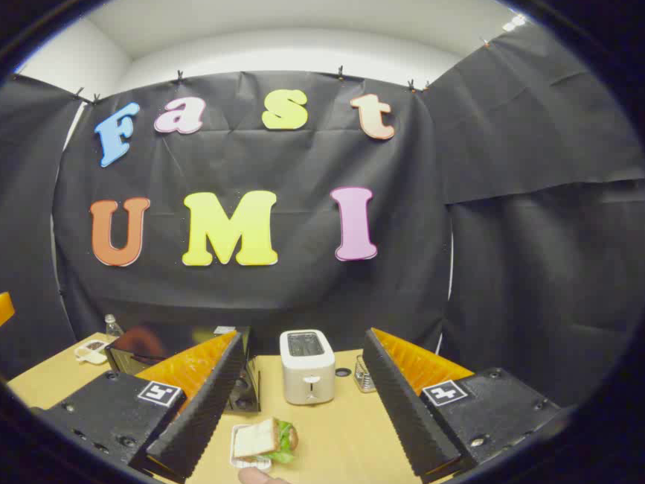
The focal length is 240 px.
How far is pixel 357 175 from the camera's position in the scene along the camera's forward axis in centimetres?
91.1

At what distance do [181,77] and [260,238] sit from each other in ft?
3.291

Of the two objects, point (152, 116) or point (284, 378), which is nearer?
point (284, 378)

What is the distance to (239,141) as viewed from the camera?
2.685 feet

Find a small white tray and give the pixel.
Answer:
[260, 465]

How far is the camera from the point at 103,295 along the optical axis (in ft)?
2.195

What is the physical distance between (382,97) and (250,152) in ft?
2.307

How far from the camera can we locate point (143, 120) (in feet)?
2.323

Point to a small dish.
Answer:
[91, 351]

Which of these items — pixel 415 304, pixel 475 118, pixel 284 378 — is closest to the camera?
pixel 284 378

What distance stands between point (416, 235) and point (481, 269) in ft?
1.062

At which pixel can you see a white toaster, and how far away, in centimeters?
(306,376), 48.2 centimeters

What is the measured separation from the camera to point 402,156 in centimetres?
92.5

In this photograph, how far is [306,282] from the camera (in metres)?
0.874

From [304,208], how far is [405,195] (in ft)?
1.431

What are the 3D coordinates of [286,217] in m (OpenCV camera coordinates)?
(-0.130, -0.104, 0.867)

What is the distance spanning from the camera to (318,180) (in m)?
0.879

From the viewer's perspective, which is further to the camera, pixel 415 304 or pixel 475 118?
pixel 415 304

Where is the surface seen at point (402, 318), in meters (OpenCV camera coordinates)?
(0.353, 0.371, 0.950)

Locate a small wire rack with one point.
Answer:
(363, 373)

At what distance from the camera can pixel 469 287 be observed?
82.7 cm
